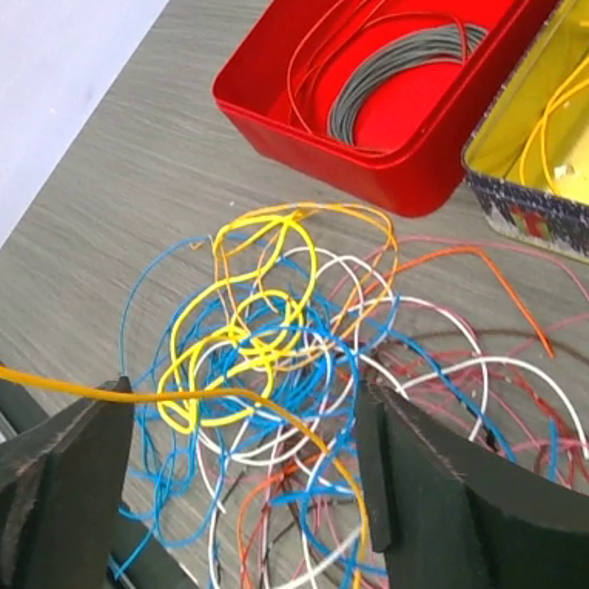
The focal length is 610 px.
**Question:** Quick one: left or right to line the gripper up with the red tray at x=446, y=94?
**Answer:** right

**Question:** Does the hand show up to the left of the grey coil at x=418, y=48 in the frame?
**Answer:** yes

